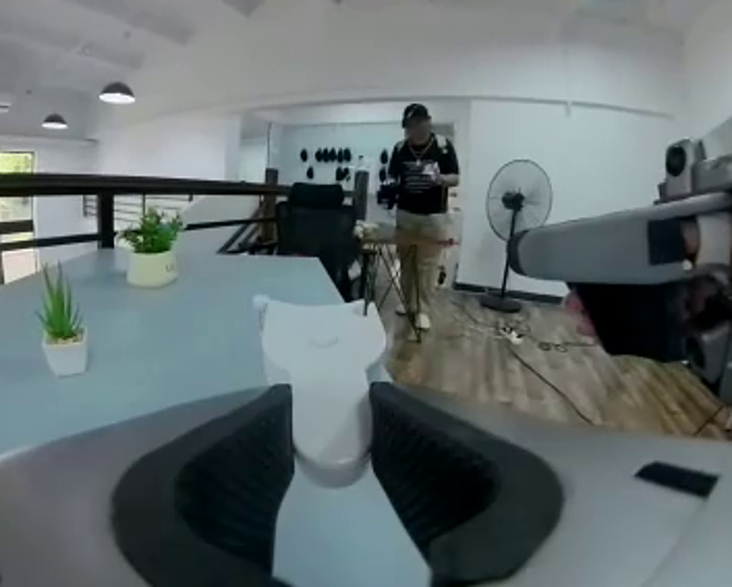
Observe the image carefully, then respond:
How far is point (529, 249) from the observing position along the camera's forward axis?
0.14m

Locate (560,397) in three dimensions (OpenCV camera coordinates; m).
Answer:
(1.142, 0.634, 1.732)

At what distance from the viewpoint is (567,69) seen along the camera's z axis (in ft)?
8.59

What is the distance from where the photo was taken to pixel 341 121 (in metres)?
5.08

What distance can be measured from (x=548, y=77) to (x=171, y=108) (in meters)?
5.67

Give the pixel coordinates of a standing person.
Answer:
[421, 204]

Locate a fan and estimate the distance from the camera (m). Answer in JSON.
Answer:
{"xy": [515, 204], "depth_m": 2.888}

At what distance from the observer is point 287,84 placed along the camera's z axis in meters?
3.54

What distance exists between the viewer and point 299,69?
343.4 centimetres

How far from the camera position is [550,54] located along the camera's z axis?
2620mm

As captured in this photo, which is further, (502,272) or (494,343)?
(502,272)

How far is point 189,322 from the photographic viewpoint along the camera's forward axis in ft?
1.63

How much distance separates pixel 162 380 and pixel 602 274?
1.386 feet

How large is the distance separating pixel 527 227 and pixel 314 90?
9.992 feet

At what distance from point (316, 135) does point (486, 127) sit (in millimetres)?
3403

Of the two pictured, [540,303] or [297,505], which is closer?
[297,505]

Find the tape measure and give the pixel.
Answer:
(324, 380)

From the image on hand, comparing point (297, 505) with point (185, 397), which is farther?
point (185, 397)

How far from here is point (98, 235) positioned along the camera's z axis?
3.047 feet

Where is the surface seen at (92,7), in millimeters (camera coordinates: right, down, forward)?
(-3566, -3651, 2114)
